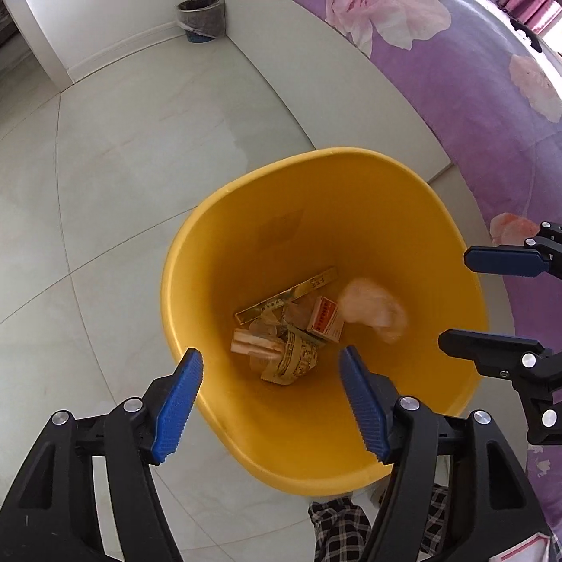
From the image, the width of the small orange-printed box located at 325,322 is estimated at 5 cm.
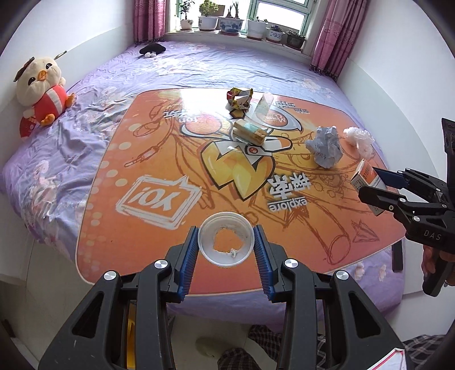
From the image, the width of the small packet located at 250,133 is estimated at 3 cm.
